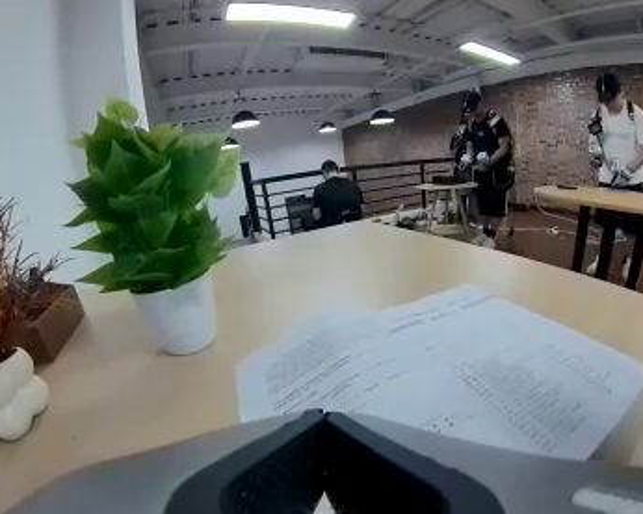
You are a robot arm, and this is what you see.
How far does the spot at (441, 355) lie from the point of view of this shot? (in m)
0.25 m from the camera.
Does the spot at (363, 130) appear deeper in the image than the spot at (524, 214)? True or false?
true
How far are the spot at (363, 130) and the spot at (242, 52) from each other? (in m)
Close to 3.05 m.
